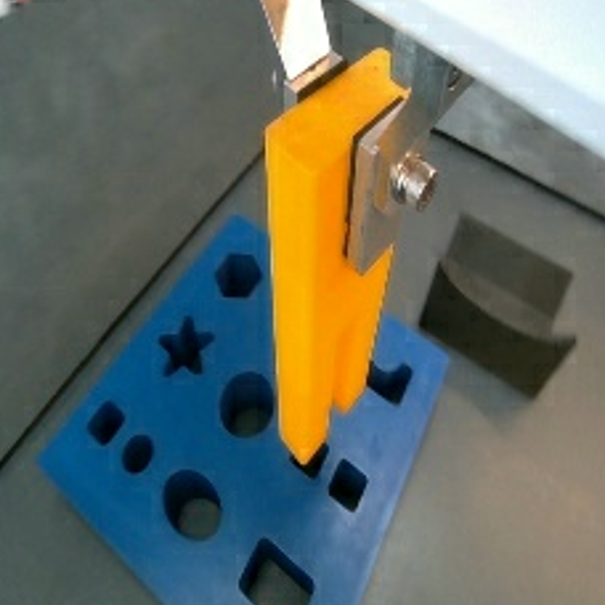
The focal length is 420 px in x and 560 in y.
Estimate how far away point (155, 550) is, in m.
0.27
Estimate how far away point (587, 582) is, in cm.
31.7
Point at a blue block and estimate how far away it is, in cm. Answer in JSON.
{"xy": [168, 441], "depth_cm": 30.4}
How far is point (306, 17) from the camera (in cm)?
12.2
